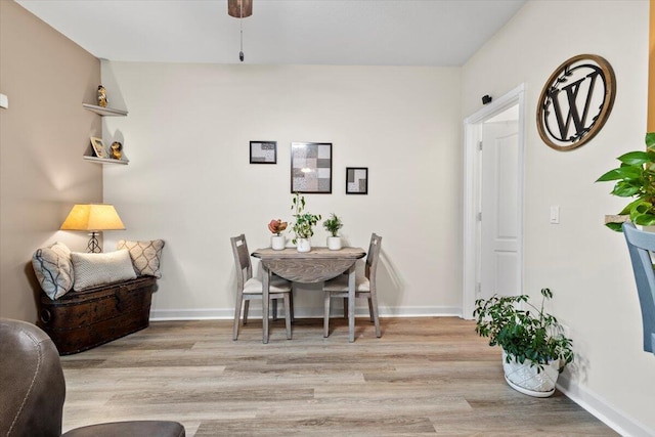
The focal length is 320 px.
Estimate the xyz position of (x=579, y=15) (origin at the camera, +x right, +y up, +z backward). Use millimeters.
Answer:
(1437, 1154, -1824)

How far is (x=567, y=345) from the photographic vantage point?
74.3 inches

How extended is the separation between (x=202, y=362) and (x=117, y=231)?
5.80 feet

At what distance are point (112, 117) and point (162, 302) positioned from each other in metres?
1.93

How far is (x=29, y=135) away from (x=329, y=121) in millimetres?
2489

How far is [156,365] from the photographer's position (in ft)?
7.47

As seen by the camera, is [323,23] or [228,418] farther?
[323,23]

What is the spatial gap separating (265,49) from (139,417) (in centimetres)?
293

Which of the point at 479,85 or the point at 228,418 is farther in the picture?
the point at 479,85

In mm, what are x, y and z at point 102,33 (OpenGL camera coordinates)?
(-1890, 1559, -2695)

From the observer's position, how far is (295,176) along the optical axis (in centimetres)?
331

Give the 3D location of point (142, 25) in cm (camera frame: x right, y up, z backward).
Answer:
(-148, 155, -257)

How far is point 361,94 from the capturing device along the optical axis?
3.32 metres

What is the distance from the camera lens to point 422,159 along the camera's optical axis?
11.0ft

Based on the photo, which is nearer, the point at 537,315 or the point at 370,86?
the point at 537,315

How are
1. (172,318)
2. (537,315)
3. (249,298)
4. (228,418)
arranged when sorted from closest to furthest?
1. (228,418)
2. (537,315)
3. (249,298)
4. (172,318)

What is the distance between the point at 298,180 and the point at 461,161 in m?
1.70

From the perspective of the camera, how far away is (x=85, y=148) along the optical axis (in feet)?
9.90

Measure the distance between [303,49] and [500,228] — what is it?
2.51 metres

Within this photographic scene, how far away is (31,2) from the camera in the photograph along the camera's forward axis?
7.60ft

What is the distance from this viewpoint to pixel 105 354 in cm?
245

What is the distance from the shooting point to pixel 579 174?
183 cm

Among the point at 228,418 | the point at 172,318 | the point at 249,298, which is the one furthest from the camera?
the point at 172,318
